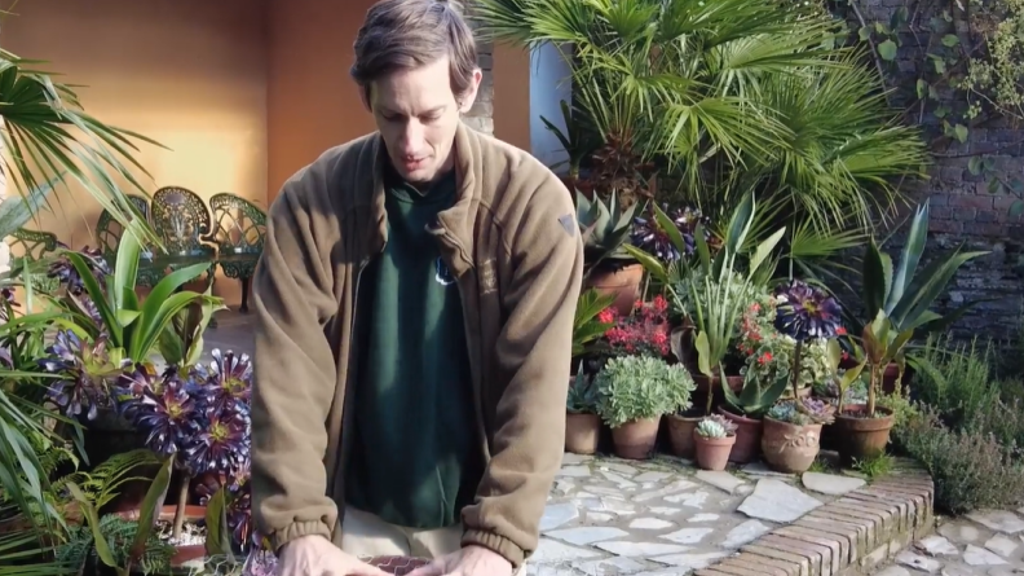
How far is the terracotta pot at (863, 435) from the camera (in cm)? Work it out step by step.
Endpoints: (831, 426), (892, 426)
Actual span ≈ 28.3 cm
Span in pixels = 892 - 831 = 61 px
Focal length ≈ 1110 px
Depth = focal length × actual span / span in pixels = 1110 × 28.3 / 61 = 515.0 cm
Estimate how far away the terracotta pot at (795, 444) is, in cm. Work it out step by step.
Endpoints: (761, 439), (820, 447)
Actual span ≈ 26.9 cm
Span in pixels = √((820 - 761)² + (447 - 439)²) = 60 px
Depth = focal length × actual span / span in pixels = 1110 × 26.9 / 60 = 497.6 cm
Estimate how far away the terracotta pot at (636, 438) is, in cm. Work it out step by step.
Endpoints: (611, 429), (658, 429)
Actual span ≈ 22.1 cm
Span in pixels = 658 - 611 = 47 px
Depth = focal length × actual span / span in pixels = 1110 × 22.1 / 47 = 521.9 cm
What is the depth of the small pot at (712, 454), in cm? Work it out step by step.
Endpoints: (693, 439), (736, 439)
Actual span ≈ 19.2 cm
Span in pixels = 736 - 693 = 43 px
Depth = focal length × actual span / span in pixels = 1110 × 19.2 / 43 = 495.6 cm
